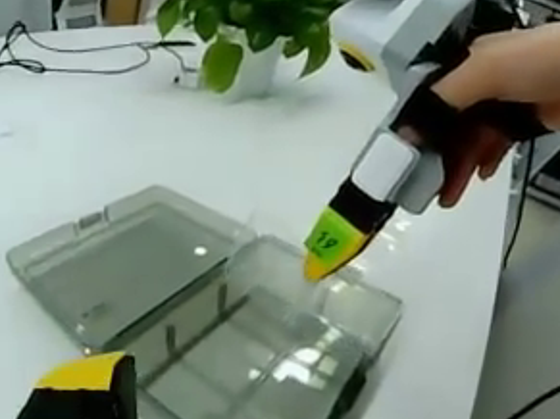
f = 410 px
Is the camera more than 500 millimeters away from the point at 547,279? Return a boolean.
False
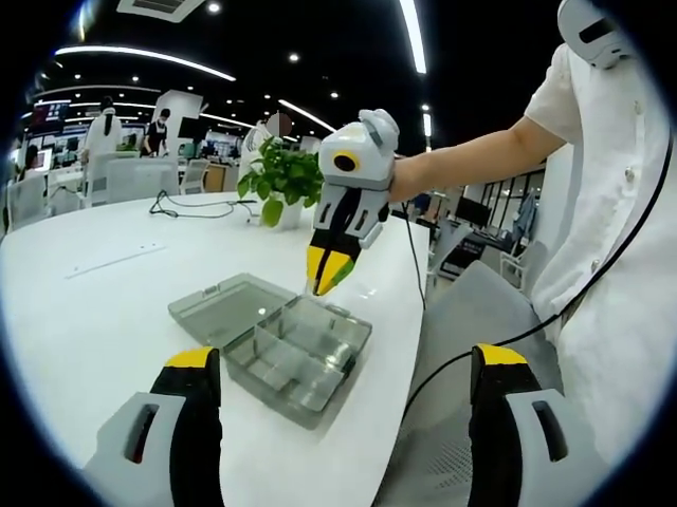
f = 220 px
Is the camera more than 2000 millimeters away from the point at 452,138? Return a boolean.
True
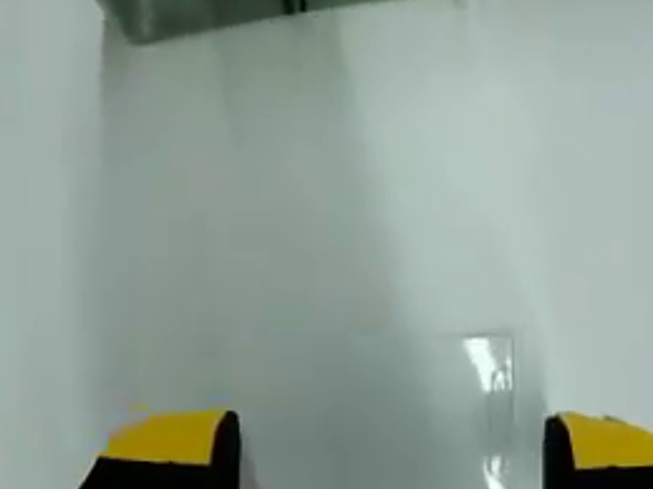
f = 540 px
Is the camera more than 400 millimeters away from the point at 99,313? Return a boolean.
False
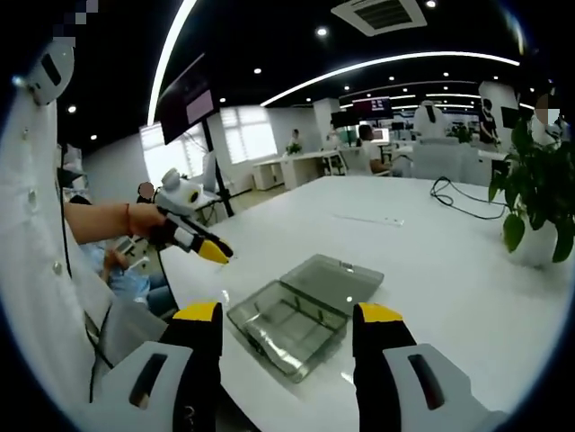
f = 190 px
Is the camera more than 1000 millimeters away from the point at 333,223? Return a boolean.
False
